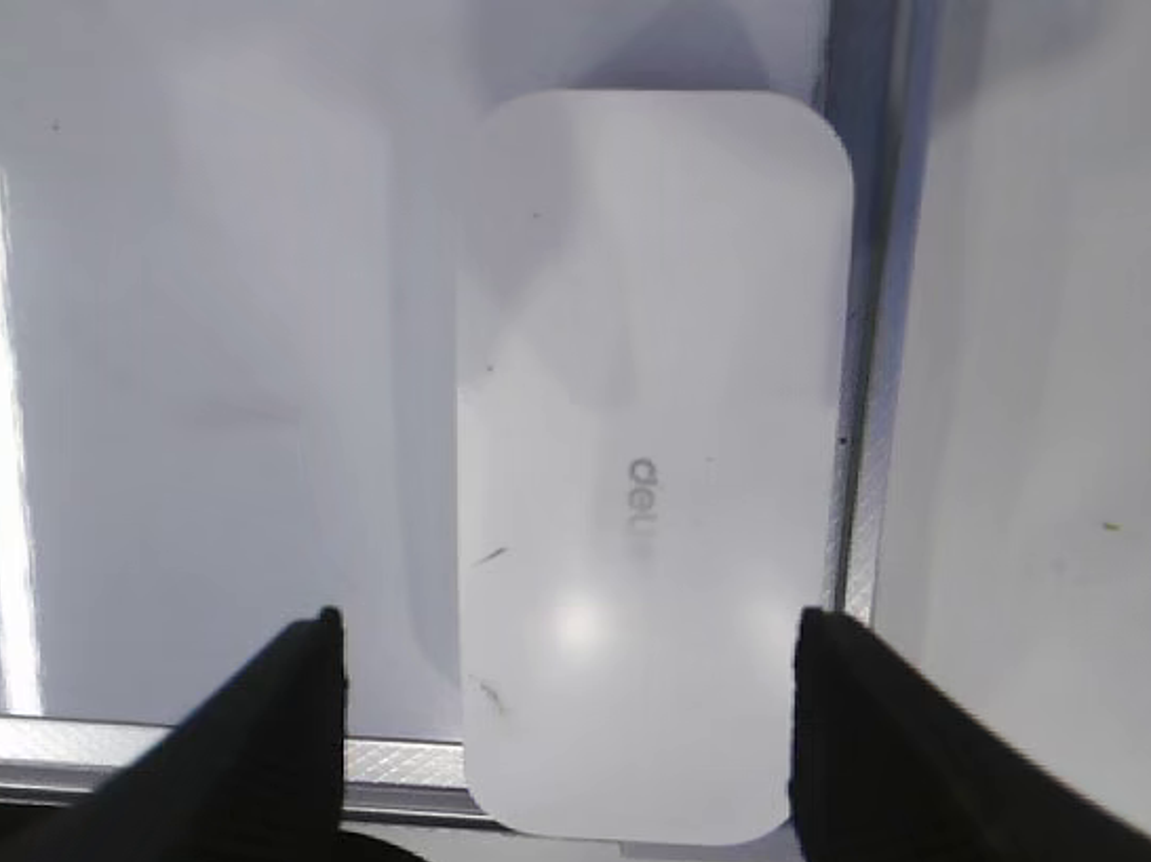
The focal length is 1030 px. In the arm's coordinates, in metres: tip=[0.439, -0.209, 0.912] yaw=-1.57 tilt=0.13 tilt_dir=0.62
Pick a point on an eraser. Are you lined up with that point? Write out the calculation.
Eraser: pixel (652, 466)
Spot straight below the gripper: (578, 527)
Offset right in the picture ≈ 0.012 m
Offset up in the picture ≈ 0.011 m
Picture right, in the arm's axes = (cos(yaw), sin(yaw)) = (cos(-1.57), sin(-1.57)) = (0.001, -1.000)
Picture up, in the arm's axes = (-sin(yaw), cos(yaw)) = (1.000, 0.001)
Move = offset right × picture right + offset up × picture up = 0.012 × (0.001, -1.000) + 0.011 × (1.000, 0.001) = (0.011, -0.012) m
Target = tip + move = (0.439, -0.209) + (0.011, -0.012) = (0.450, -0.221) m
Length of the move = √(0.011² + (-0.012)²) = 0.016 m
Lined up (within 0.02 m)? 0.016 < 0.02, so yes
